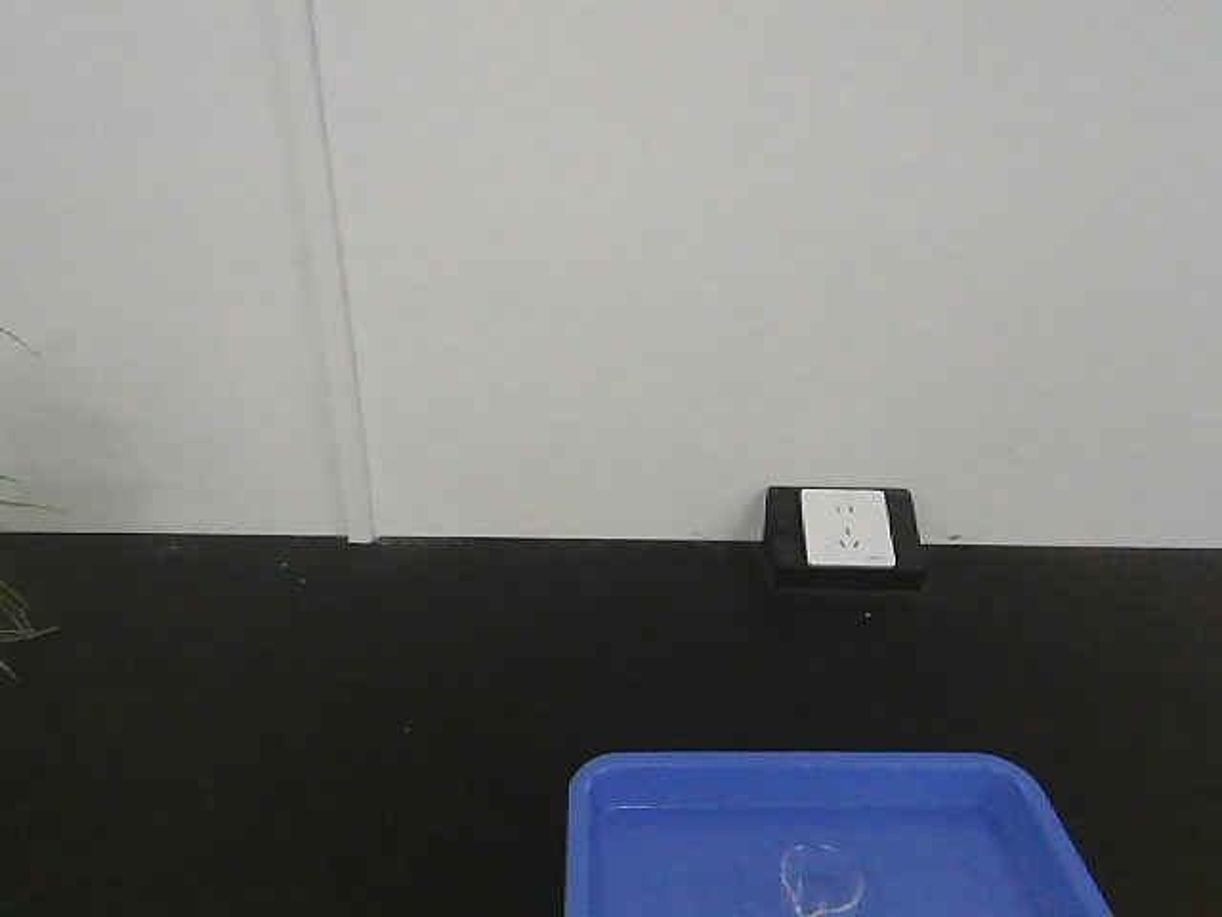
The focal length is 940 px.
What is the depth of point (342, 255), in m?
0.895
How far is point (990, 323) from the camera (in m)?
0.920
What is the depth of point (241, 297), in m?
0.927
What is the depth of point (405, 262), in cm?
89.8
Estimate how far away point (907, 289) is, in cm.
90.2
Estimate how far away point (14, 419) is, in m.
0.979
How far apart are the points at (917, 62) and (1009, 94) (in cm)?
8.7
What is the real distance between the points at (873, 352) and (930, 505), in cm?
18.9
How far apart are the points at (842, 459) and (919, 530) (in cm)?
11.8
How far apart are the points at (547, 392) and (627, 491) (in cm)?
13.9
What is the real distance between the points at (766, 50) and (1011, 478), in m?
0.502
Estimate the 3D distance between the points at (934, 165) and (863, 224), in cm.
7.9
